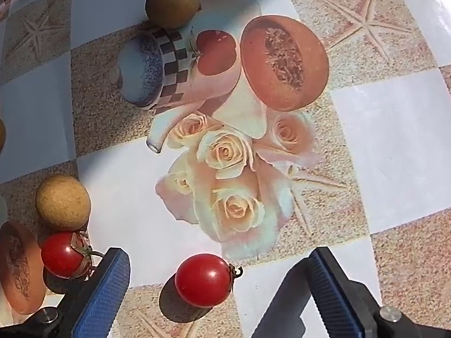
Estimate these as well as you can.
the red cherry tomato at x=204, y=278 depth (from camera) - 11.1cm
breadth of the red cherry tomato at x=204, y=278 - 2.2cm
